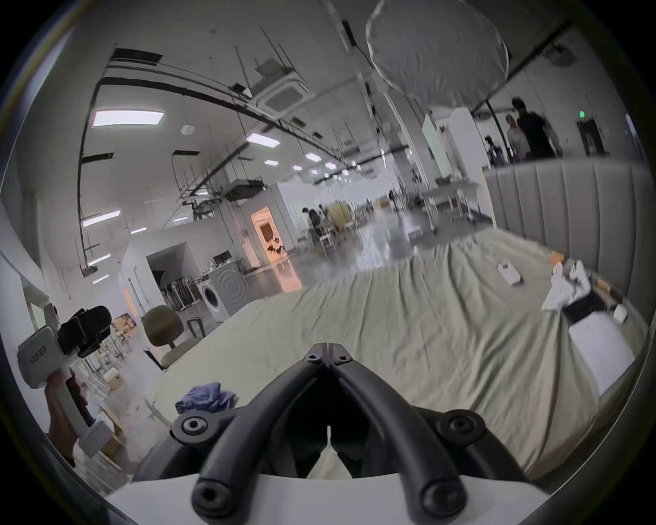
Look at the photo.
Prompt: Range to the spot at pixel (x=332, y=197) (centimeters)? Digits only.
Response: 748

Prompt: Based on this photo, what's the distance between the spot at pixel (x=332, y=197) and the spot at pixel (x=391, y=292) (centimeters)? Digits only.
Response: 722

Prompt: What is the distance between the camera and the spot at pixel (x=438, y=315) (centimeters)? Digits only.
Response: 53

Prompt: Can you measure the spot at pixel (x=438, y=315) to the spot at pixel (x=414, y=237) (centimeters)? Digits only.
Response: 298

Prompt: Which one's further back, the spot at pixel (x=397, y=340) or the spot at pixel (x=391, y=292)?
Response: spot at pixel (x=391, y=292)

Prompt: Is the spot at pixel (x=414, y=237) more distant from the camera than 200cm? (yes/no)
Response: yes

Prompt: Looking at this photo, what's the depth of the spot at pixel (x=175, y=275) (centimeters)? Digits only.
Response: 603

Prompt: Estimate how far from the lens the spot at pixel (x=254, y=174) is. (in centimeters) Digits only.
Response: 721

